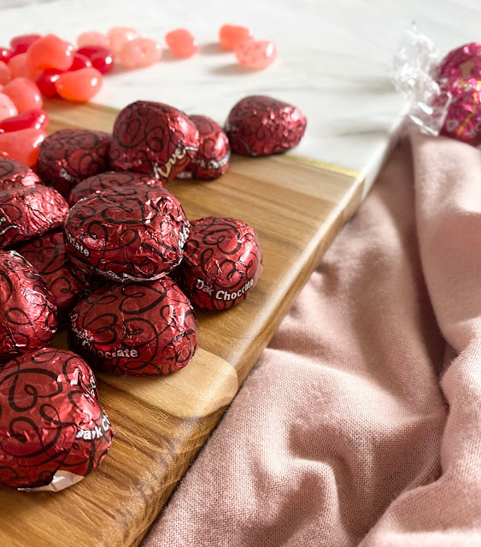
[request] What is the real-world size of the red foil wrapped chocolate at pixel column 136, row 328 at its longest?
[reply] 0.032 meters
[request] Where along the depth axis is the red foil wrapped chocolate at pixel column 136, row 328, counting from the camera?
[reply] 0.217 meters
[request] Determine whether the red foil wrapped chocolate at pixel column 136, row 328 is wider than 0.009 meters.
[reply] yep
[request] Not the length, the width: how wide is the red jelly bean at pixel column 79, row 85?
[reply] 0.012 meters
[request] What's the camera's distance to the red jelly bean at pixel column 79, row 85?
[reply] 0.318 meters
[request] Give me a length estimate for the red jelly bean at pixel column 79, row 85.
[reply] 0.017 meters
